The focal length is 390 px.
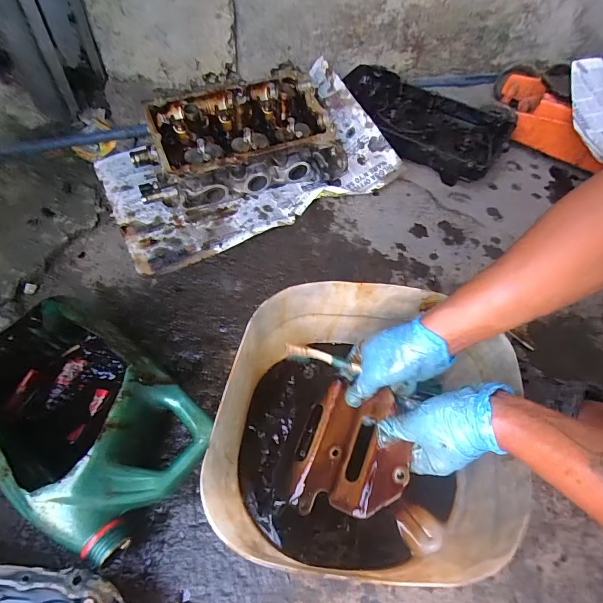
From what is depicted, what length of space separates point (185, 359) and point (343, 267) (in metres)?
0.30

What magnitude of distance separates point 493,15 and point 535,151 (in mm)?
317

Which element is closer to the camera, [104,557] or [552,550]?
[104,557]

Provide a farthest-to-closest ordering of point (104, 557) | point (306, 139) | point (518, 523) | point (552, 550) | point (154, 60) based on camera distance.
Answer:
point (154, 60), point (306, 139), point (552, 550), point (104, 557), point (518, 523)

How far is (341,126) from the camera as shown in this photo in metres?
0.78

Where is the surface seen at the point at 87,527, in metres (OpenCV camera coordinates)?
(-0.209, 0.221, 0.377)

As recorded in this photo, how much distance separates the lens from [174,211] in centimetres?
71.4

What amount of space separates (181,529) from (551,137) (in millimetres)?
976

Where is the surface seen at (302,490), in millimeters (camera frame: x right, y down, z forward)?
(1, 218, 446)

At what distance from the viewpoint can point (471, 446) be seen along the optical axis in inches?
13.52

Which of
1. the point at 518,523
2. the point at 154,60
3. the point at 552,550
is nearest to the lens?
the point at 518,523

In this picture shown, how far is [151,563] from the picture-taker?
43.6cm

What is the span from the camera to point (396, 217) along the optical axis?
742 mm

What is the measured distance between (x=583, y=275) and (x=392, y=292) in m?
0.18

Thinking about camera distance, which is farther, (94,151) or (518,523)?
(94,151)

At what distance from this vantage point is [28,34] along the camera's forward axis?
0.71 m

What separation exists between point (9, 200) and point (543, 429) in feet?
2.84

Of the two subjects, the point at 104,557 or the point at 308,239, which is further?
the point at 308,239

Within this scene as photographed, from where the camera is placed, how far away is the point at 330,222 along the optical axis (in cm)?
72.0

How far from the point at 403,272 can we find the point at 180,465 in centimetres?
45.9

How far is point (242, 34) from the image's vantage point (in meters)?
0.75

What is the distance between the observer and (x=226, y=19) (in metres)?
0.71

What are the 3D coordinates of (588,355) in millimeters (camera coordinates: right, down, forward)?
(465, 87, 627)
